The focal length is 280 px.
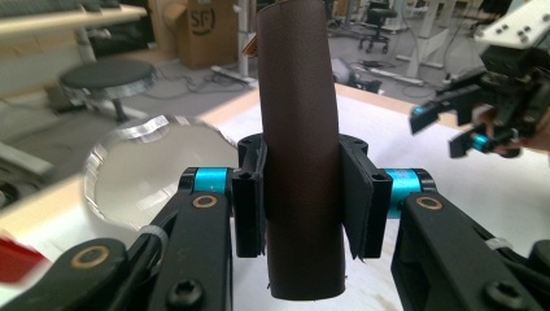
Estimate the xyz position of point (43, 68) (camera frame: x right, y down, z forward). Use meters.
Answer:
(-1.280, -0.484, 1.541)

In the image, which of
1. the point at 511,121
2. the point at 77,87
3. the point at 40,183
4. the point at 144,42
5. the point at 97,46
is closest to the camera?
the point at 511,121

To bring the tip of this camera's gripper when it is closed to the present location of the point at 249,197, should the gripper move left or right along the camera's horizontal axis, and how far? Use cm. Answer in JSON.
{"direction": "left", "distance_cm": 1.7}

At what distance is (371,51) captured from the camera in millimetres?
3507

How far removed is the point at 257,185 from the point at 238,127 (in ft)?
1.344

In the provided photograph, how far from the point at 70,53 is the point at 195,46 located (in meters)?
1.057

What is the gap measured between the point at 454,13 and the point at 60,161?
3926 mm

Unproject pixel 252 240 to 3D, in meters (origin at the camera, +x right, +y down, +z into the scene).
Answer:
(-0.007, 0.026, 0.086)

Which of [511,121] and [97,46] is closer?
[511,121]

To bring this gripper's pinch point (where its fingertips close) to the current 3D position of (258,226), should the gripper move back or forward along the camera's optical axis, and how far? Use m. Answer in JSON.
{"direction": "back", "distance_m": 0.028}

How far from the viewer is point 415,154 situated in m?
0.443

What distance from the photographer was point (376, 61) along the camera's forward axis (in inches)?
123.84

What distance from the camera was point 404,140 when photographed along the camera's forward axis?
47.8 cm

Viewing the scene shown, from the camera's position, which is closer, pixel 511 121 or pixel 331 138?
pixel 331 138

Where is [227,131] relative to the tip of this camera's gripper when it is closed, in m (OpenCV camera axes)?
(-0.089, -0.047, 0.356)

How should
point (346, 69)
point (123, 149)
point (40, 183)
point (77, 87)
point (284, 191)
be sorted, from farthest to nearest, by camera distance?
point (346, 69)
point (40, 183)
point (77, 87)
point (123, 149)
point (284, 191)

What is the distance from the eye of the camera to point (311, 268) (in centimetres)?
9.8

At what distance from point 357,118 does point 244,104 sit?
8.90 inches

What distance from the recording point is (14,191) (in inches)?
48.26

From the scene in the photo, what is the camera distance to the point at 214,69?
2.586 m

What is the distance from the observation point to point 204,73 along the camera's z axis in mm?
2539

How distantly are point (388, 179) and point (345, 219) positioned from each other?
0.027 m

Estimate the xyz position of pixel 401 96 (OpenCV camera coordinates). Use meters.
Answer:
(1.082, -0.507, 2.407)

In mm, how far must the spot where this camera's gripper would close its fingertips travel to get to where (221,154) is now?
181

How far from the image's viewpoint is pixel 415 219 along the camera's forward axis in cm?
6.7

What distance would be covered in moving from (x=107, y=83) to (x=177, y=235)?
1062 mm
